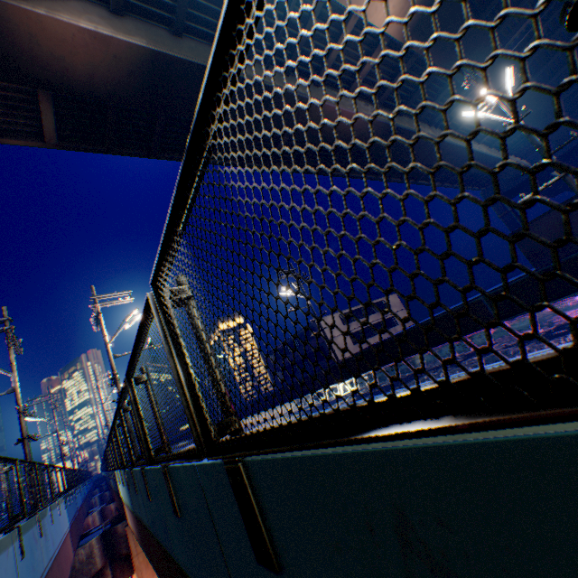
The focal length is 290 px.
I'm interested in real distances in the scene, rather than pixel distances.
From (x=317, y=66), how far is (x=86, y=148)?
11145 millimetres

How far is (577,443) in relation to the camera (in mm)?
505

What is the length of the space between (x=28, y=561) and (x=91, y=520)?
26824 millimetres

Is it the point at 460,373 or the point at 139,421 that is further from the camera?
the point at 460,373

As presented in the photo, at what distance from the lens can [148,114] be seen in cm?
1261

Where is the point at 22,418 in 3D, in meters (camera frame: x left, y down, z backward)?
(10.68, 5.19, -11.57)

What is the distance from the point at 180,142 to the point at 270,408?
982 inches

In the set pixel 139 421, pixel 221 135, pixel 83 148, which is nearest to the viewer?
pixel 139 421

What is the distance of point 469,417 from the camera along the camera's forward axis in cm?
50

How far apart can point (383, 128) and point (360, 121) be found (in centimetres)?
224

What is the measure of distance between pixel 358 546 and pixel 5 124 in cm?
1623

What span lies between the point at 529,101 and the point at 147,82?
2720cm

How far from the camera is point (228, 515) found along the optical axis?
2.04m

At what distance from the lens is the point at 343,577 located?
1.11 meters

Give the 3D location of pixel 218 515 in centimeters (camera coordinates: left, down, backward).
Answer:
(55, 176, -224)

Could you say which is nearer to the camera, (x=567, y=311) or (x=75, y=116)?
(x=567, y=311)

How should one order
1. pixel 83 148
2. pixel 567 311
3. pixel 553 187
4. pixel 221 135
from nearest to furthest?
pixel 567 311 < pixel 83 148 < pixel 221 135 < pixel 553 187

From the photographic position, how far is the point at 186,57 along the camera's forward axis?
9.90 m

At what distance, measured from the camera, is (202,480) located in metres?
2.41

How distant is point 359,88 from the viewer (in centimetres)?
57

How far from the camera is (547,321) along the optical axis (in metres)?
8.50

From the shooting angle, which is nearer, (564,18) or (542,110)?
(564,18)

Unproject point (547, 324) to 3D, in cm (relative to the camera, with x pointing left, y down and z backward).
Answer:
(-730, 101, -816)
